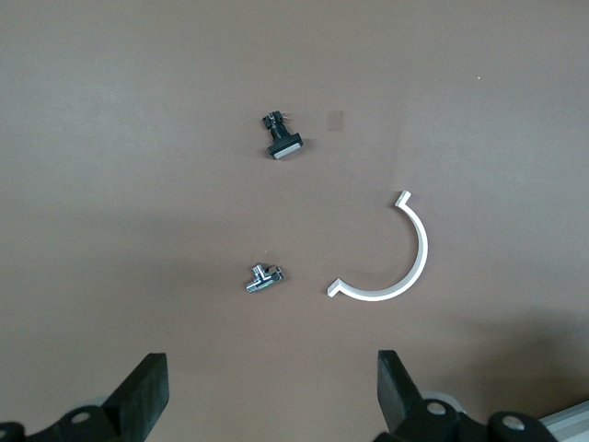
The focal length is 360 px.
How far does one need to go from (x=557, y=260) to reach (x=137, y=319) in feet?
2.180

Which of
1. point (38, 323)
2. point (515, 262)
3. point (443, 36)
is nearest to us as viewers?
point (443, 36)

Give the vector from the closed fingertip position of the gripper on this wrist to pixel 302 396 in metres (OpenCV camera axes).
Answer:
(0.018, 0.219, 0.419)

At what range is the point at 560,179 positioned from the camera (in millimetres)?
523

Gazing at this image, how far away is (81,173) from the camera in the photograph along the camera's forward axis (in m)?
0.550

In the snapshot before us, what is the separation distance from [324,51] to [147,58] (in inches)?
10.29

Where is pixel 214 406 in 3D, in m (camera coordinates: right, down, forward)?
(-0.138, 0.302, 0.591)

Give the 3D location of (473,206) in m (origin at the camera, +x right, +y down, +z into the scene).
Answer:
(0.265, -0.028, 0.534)

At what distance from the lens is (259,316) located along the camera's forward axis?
568 mm

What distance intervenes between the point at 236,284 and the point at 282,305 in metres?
0.081

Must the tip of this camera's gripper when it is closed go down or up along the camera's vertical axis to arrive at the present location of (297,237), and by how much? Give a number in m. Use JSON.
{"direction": "up", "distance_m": 0.044}

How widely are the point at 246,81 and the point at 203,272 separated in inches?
11.69

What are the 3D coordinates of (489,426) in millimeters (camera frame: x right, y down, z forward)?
(54, 57, 100)

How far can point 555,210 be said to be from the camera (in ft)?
1.737

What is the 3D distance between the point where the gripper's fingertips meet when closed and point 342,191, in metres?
0.399

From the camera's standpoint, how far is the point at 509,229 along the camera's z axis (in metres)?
0.536

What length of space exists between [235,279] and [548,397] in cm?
53.6

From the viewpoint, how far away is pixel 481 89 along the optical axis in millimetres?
512

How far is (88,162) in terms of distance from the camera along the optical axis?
54.8 cm

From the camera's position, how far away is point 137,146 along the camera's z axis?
54.2 centimetres

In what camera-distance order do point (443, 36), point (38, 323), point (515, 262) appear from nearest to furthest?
point (443, 36)
point (515, 262)
point (38, 323)

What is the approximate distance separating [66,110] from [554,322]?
82.1 centimetres

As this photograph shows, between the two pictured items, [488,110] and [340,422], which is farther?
[340,422]

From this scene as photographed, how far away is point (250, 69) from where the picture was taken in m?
0.521

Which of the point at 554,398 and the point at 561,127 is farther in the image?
the point at 554,398

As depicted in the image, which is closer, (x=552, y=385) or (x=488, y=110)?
(x=488, y=110)

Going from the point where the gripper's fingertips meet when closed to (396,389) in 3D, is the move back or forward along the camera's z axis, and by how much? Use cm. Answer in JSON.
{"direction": "back", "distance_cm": 4.5}
